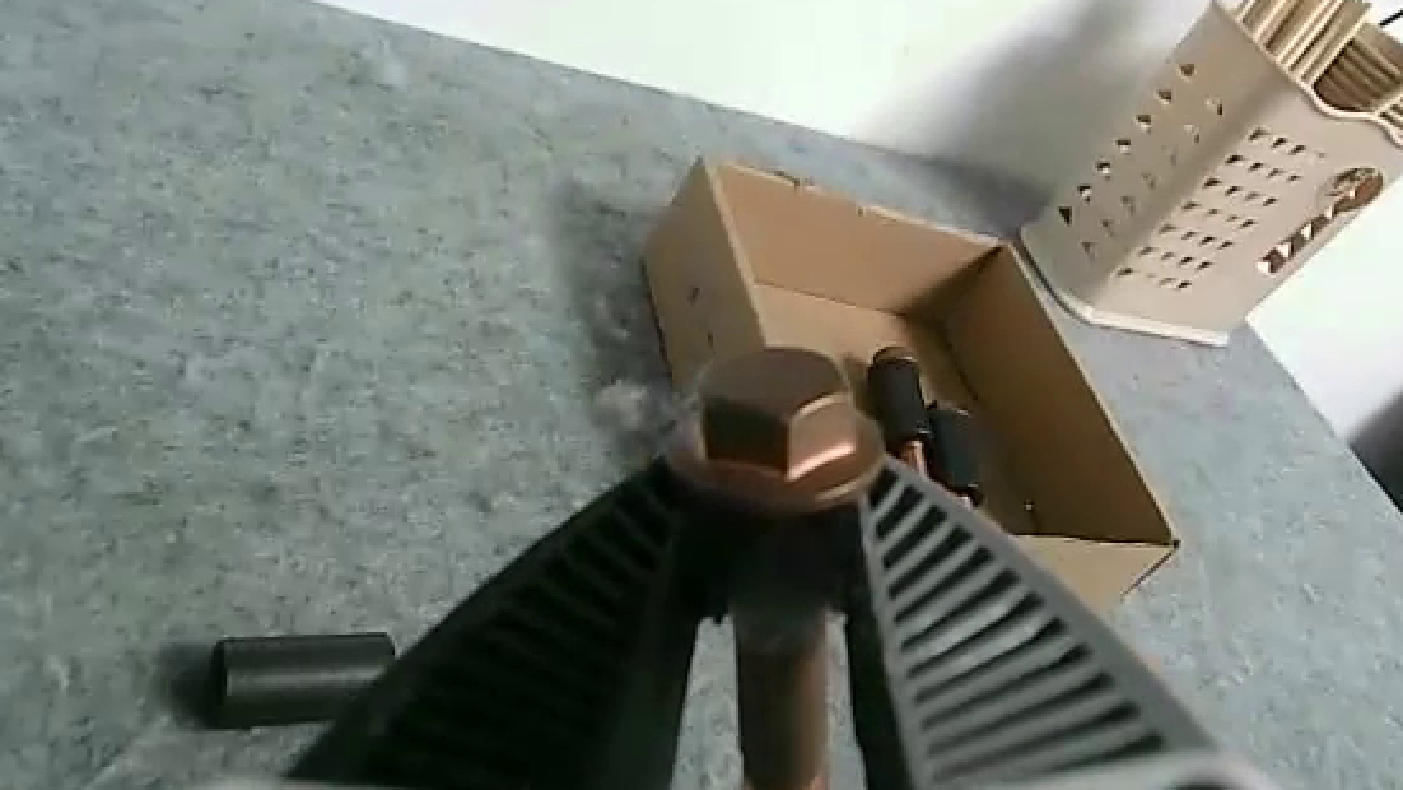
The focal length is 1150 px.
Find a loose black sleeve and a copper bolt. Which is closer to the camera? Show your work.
Loose black sleeve: at (304, 679), depth ≈ 23.7 cm
Copper bolt: at (772, 439), depth ≈ 11.3 cm
Comparison: 11.3 < 23.7
Answer: copper bolt
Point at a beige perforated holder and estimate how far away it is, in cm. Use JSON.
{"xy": [1248, 164], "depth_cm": 54.0}
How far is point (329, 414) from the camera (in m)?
0.305
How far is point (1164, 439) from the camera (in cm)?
55.1
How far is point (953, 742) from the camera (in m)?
0.085
